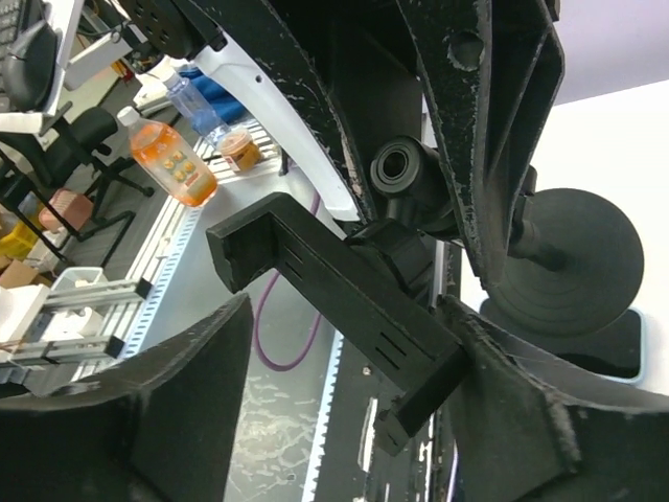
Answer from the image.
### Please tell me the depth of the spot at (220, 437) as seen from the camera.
4.4 in

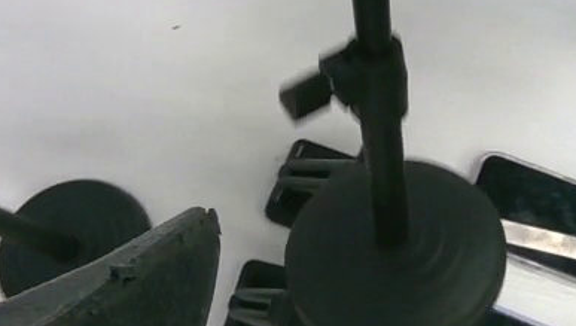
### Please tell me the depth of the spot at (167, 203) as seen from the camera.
20.8 in

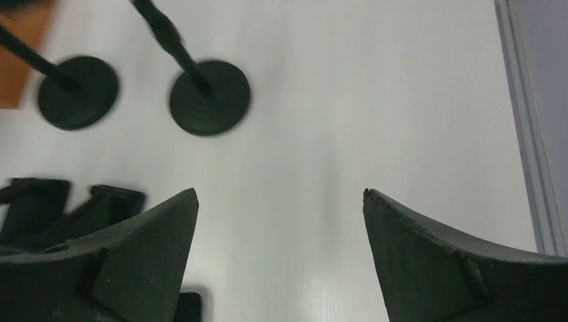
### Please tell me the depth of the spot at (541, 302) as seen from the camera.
2.0 in

